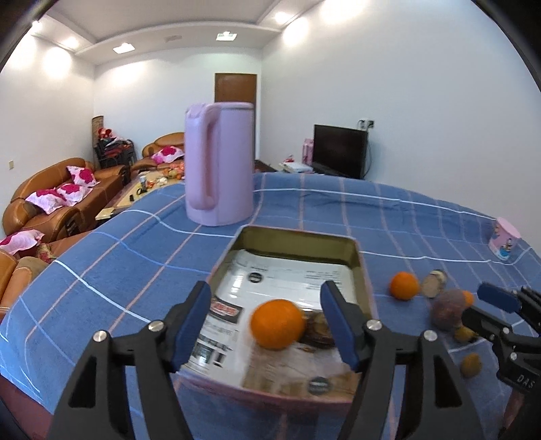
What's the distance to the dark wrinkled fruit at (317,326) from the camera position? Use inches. 6.4 inches.
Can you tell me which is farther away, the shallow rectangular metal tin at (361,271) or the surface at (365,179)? The surface at (365,179).
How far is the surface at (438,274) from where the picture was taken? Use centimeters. 20.0 centimeters.
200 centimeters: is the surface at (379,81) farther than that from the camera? No.
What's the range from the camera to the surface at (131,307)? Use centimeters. 18.2 centimeters.
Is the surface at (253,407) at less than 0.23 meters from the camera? Yes.
